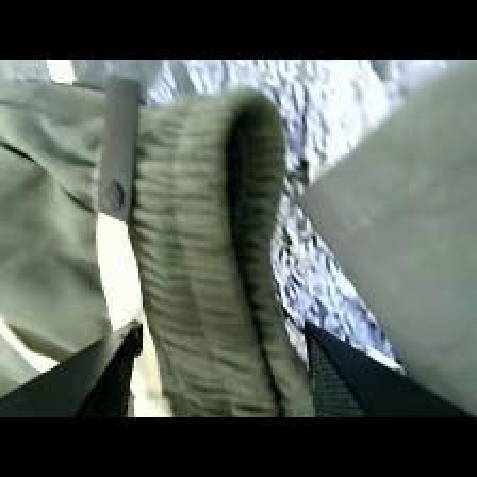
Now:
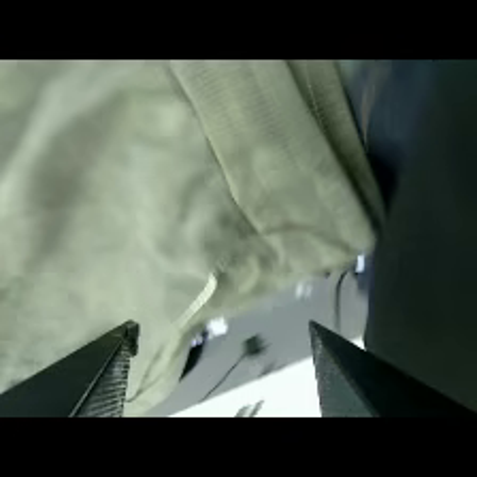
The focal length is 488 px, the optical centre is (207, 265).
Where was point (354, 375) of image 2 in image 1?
on the gripper
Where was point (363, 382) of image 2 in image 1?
on the gripper
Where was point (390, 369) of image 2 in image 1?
on the gripper
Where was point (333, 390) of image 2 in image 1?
on the gripper
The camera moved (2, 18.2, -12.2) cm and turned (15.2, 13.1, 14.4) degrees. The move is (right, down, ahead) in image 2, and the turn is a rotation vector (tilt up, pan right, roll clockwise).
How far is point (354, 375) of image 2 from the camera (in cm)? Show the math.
Match in image 1: it moves with the camera, so can't triangulate
Depth by eye ≈ 12.7 cm
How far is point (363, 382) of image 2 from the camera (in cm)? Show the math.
Match in image 1: it moves with the camera, so can't triangulate
Depth by eye ≈ 12.2 cm
